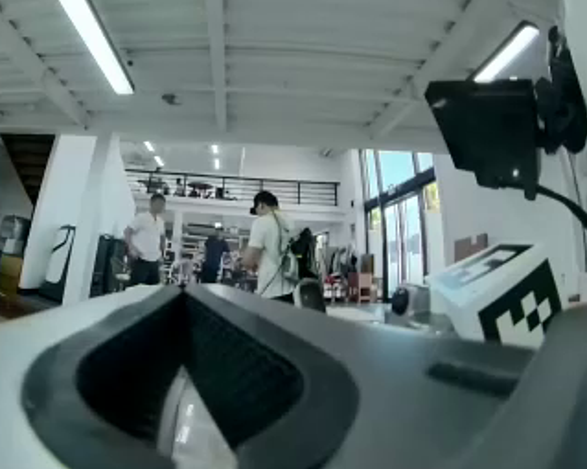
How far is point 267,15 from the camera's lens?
1.545m

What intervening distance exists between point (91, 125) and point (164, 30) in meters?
1.696

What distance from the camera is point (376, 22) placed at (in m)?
1.721

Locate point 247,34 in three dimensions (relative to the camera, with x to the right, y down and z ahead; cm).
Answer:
(-23.8, -144.7, 169.3)

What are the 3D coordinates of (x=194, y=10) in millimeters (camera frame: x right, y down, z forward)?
(-552, -1475, 1366)

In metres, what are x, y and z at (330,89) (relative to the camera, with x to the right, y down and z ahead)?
(0.424, -1.336, 2.515)

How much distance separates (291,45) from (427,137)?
2.211 metres

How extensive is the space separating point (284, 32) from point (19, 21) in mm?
2100

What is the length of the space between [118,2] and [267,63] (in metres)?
1.302

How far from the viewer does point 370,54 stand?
2055mm

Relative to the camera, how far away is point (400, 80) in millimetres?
2400

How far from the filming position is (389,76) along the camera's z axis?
92.20 inches

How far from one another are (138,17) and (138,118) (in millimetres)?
1468

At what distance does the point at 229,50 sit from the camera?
1.829 metres

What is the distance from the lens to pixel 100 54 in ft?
4.160

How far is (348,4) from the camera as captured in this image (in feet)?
5.023

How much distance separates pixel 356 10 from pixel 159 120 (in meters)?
2.253

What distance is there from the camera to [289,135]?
3.038 metres
